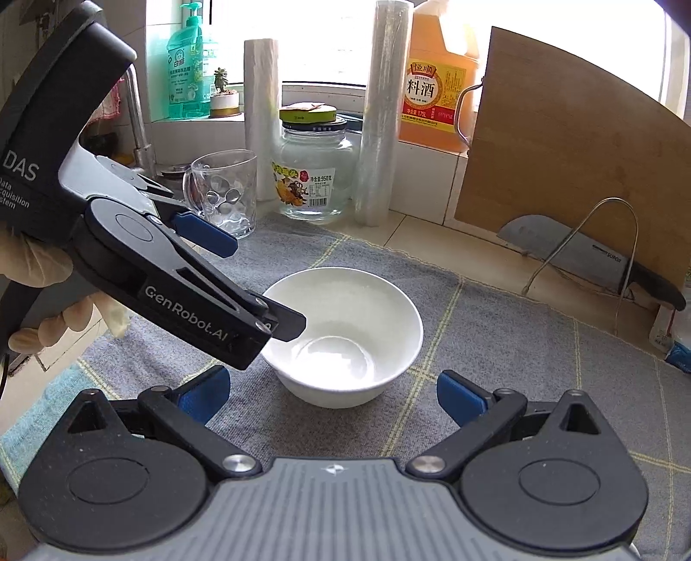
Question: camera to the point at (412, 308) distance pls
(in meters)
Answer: 0.219 m

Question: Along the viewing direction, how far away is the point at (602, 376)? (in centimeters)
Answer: 23.6 cm

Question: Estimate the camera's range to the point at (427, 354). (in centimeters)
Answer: 25.9 cm

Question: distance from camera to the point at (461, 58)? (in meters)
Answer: 0.303 m

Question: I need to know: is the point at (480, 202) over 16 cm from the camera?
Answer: yes

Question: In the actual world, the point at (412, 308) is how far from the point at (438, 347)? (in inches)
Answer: 2.7 in

